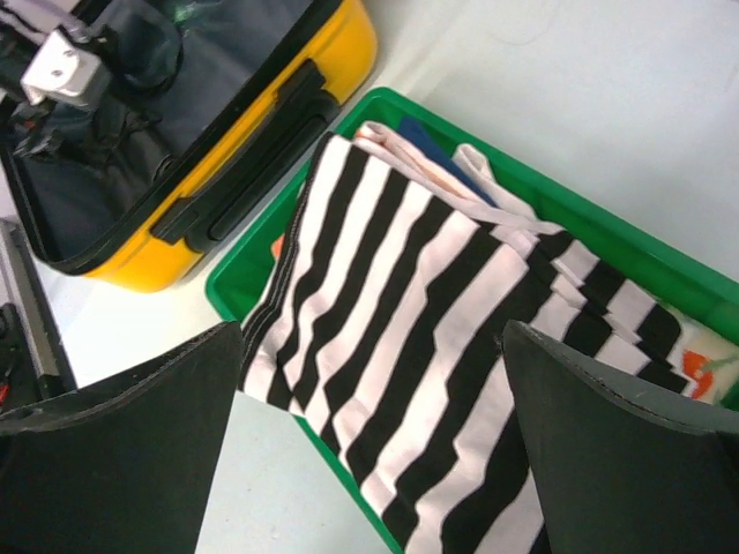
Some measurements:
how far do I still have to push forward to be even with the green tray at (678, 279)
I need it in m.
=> 0.077m
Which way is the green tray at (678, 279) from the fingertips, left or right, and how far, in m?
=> Right: 0.179m
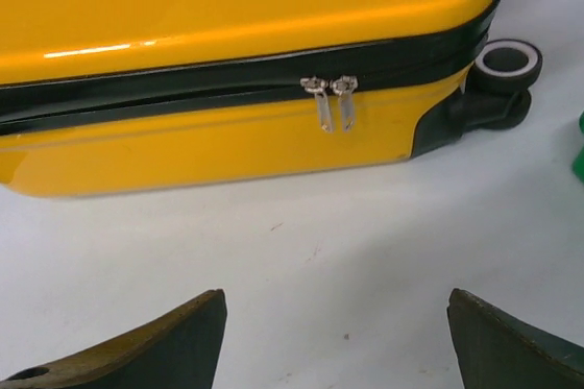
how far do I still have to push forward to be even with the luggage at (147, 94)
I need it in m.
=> 0.150m
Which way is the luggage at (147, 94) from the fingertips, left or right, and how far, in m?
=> Left: 0.115m
